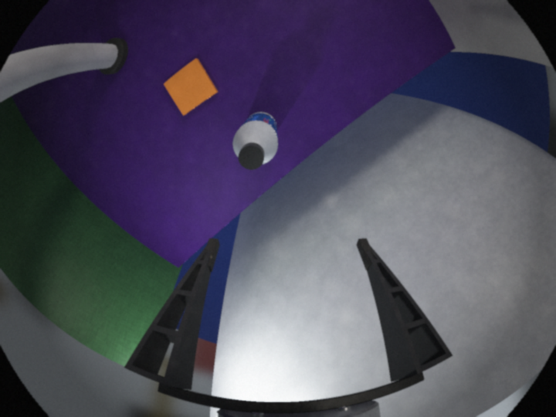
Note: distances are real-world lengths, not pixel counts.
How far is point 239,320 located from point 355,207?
526mm

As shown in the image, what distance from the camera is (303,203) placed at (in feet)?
2.461

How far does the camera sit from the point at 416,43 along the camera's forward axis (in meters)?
0.227

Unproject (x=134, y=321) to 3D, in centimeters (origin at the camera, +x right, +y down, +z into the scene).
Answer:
(-41.2, 32.6, 37.7)

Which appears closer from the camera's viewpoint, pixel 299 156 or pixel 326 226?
pixel 299 156

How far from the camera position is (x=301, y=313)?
16.88 inches

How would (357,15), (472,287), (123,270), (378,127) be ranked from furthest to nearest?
(378,127) → (123,270) → (357,15) → (472,287)

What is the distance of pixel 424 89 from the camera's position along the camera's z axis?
90.5 centimetres

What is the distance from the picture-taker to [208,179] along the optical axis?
16.66 inches

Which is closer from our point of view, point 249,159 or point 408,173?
point 249,159

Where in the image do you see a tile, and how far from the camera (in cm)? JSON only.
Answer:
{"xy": [190, 86], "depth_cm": 29.2}

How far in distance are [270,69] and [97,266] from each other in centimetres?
67.8

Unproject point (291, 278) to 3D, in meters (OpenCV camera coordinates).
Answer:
(0.040, 0.205, 0.538)

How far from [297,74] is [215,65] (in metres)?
0.156

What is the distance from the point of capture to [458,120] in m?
0.369

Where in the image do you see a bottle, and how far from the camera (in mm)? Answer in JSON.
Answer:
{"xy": [257, 136], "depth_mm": 228}

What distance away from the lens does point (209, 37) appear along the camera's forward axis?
0.243m

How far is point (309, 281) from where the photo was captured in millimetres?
483

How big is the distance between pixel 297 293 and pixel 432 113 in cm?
76.0
